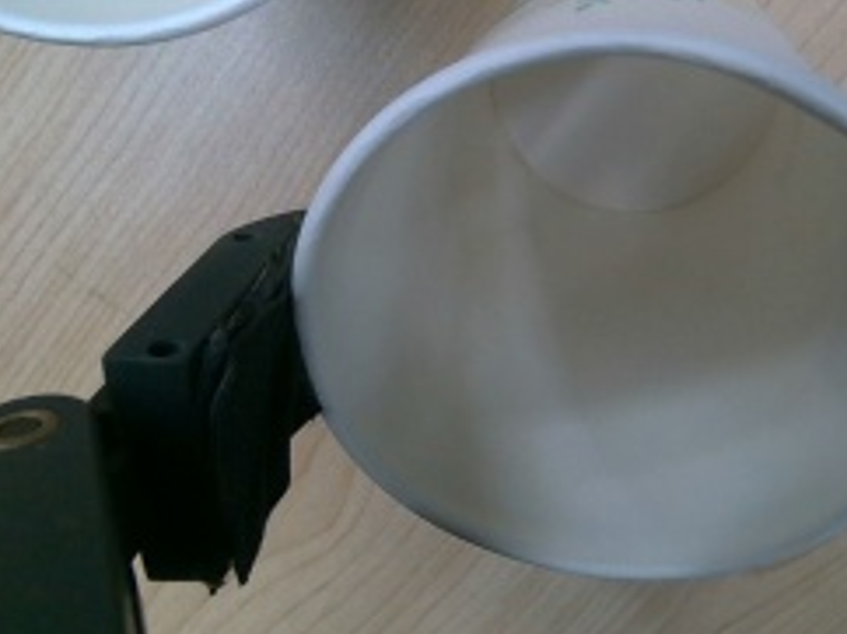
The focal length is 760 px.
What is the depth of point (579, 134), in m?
0.157
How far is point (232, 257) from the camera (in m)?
0.083
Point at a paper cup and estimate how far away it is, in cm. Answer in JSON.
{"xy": [635, 292], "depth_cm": 12.8}
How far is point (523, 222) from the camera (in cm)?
14.2
